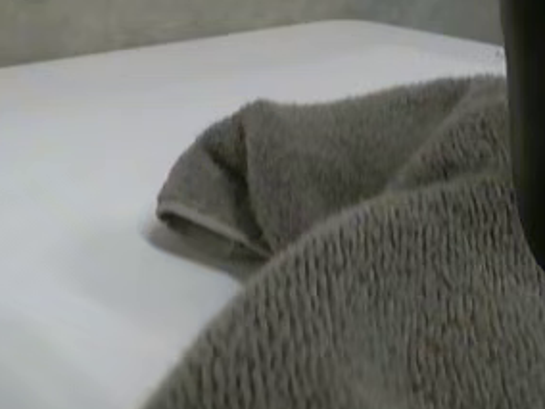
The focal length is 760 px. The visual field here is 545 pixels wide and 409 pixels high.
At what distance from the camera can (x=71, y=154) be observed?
0.49 metres

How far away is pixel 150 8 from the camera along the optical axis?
800mm

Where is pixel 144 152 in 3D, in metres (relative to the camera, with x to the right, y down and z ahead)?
(-0.085, -0.035, 0.495)

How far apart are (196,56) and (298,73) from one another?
124 millimetres

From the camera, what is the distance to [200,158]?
1.137 feet

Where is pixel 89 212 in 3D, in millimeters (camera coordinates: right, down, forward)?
(-99, 4, 403)

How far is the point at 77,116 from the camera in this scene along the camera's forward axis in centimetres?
56.3

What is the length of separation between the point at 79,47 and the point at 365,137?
52.4 centimetres

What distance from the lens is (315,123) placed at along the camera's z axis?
0.32 m

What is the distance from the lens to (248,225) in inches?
12.94

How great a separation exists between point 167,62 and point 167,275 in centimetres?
44.6

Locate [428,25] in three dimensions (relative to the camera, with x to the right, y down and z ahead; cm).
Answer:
(23.6, -27.2, 114.1)

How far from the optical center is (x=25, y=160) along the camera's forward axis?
0.47 metres

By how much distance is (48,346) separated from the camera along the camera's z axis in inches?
11.10

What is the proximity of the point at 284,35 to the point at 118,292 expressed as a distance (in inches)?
24.32

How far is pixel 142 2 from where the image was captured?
0.79 m

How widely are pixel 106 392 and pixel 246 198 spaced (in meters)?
0.11
